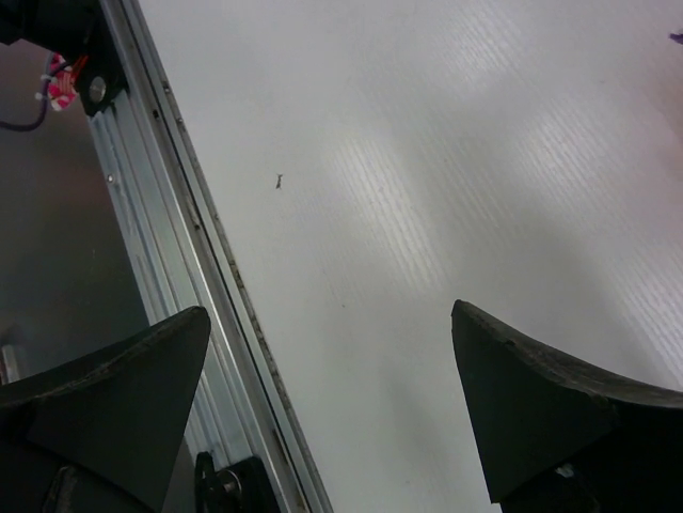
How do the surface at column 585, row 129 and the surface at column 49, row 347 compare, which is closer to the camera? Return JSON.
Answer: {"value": "surface at column 585, row 129"}
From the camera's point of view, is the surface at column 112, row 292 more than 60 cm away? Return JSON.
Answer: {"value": false}
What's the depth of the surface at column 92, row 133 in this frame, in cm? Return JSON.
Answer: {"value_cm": 48.4}
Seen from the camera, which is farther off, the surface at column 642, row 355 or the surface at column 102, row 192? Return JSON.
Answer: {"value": "surface at column 102, row 192"}
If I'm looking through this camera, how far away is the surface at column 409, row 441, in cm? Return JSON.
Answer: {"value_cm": 27.9}
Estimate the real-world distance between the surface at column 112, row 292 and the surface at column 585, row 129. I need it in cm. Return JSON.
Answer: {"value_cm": 45.6}
